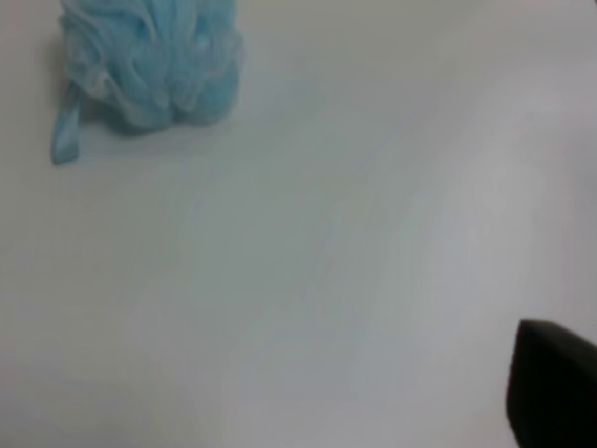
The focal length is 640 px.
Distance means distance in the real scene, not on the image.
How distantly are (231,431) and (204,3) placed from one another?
0.258m

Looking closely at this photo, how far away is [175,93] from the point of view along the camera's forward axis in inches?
16.62

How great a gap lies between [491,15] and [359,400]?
35.9 centimetres

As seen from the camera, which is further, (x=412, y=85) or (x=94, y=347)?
(x=412, y=85)

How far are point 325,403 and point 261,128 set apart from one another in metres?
0.208

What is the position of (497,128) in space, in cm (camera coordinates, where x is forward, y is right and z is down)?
(48.1, 14.7, -7.0)

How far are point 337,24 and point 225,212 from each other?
0.683ft

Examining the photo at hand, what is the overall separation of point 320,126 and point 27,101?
21.6cm

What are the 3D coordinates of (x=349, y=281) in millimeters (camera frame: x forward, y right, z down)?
(403, 32, 36)

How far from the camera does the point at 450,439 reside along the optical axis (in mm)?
351

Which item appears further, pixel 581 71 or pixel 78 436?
pixel 581 71

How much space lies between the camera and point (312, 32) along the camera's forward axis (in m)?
0.533

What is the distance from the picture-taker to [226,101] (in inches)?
17.82

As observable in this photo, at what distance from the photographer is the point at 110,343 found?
0.373 metres

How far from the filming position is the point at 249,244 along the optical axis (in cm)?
41.5

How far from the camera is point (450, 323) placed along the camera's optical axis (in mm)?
390

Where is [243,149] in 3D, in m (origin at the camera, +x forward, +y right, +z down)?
(0.460, -0.039, -0.053)

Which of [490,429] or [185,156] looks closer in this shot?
[490,429]

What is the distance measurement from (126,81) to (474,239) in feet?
0.806

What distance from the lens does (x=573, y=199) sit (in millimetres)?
447

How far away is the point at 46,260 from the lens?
0.402m

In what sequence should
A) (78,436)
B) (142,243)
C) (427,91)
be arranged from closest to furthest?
1. (78,436)
2. (142,243)
3. (427,91)

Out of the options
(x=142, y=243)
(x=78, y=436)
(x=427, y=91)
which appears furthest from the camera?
(x=427, y=91)
